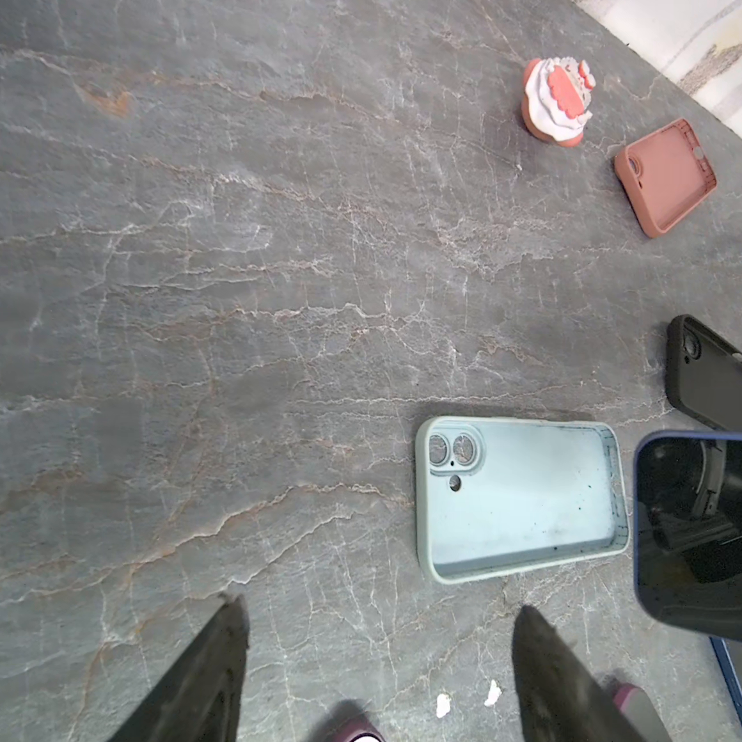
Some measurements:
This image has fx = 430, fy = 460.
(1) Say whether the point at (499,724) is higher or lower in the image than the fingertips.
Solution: Lower
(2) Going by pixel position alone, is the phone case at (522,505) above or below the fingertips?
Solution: Above
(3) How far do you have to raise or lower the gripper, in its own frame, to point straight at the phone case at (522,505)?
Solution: 3.1 inches down
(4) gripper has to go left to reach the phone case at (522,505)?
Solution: No
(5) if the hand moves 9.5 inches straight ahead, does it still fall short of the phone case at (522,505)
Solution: No
